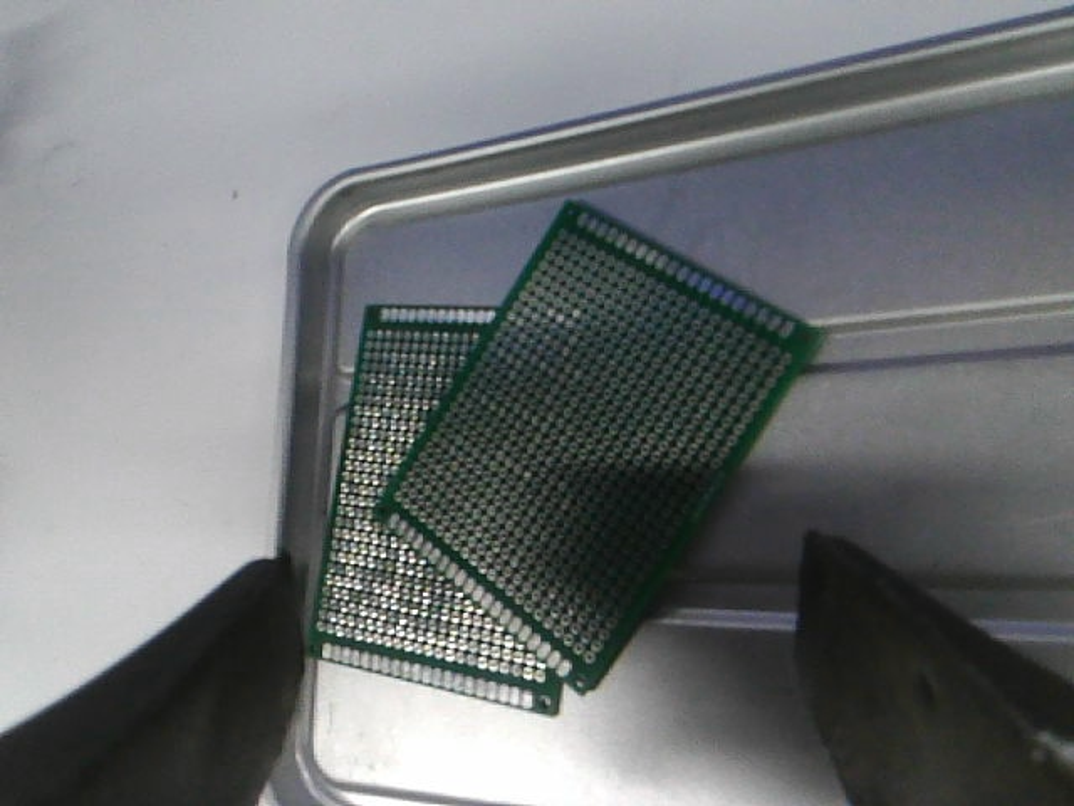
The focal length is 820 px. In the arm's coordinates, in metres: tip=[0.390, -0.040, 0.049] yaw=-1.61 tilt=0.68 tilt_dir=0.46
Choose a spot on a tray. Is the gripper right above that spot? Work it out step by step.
Tray: pixel (672, 141)
Going straight down, the gripper lands at: (636, 601)
Gap right in the image ≈ 0.012 m
Gap up in the image ≈ 0.093 m
Image right, in the arm's axes = (cos(yaw), sin(yaw)) = (cos(-1.61), sin(-1.61)) = (-0.039, -0.999)
Image up, in the arm's axes = (-sin(yaw), cos(yaw)) = (0.999, -0.039)
Move = gap right * image right + gap up * image up = 0.012 * (-0.039, -0.999) + 0.093 * (0.999, -0.039) = (0.092, -0.016) m
Goal = tip + move = (0.390, -0.040) + (0.092, -0.016) = (0.482, -0.056) m
Distance to move = sqrt(0.092^2 + (-0.016)^2) = 0.093 m
Lined up (within 0.02 m)? 0.093 >= 0.02, so no
